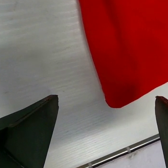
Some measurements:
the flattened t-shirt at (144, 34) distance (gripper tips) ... 6.4 centimetres
